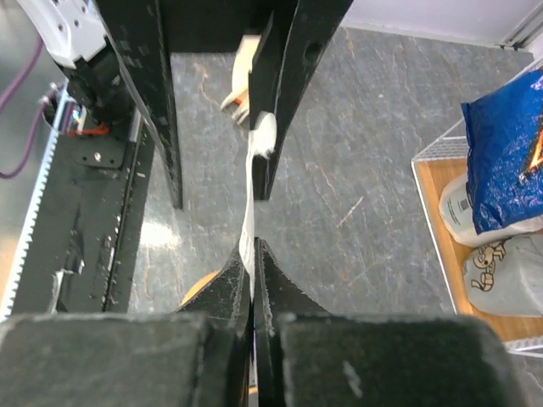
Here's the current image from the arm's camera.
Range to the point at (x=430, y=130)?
65.3 cm.

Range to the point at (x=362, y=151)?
61.8 cm.

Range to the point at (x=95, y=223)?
51.1 cm.

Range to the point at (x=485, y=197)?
37.5 cm.

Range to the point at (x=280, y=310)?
7.9 cm.

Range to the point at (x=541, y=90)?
37.2 cm.

